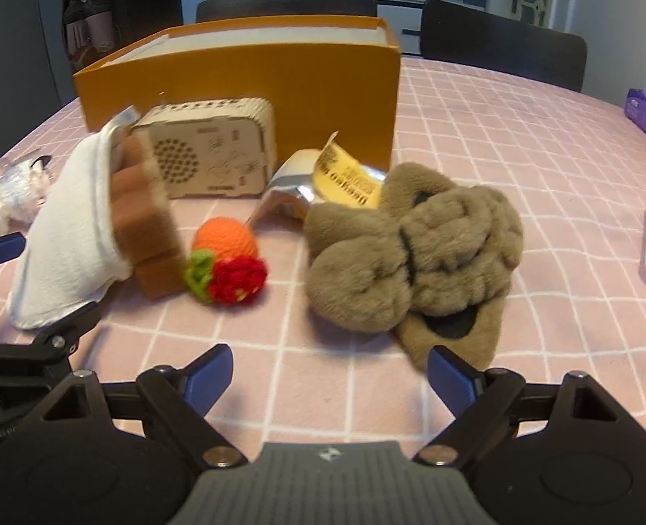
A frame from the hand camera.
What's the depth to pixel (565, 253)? 24.6 centimeters
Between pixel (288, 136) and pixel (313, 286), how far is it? 16.6 centimeters
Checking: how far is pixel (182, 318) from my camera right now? 20.8 centimeters
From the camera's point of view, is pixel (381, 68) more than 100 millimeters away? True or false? true
